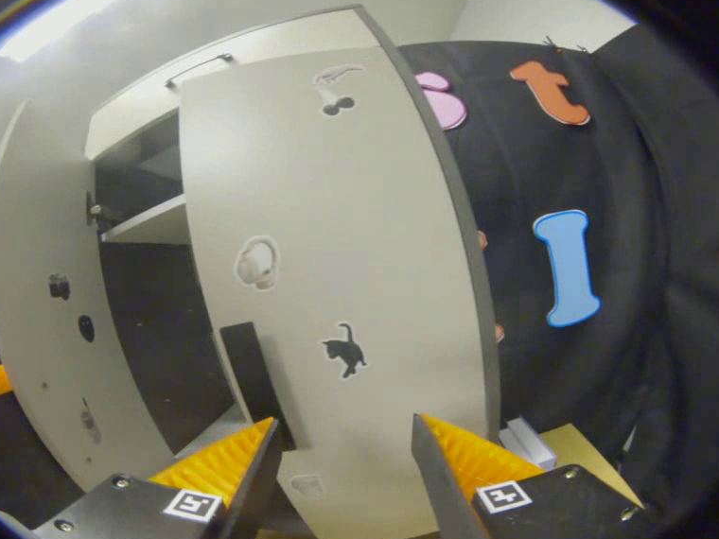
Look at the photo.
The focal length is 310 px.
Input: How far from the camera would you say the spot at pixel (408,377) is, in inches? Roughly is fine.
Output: About 11 inches.
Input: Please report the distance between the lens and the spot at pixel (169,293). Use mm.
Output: About 523 millimetres.
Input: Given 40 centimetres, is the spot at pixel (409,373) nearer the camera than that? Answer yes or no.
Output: Yes.
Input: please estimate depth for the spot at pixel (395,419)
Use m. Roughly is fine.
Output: About 0.29 metres.
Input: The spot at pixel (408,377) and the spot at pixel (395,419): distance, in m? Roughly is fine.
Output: About 0.06 metres.
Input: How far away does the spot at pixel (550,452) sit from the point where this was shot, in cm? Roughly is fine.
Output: About 31 centimetres.
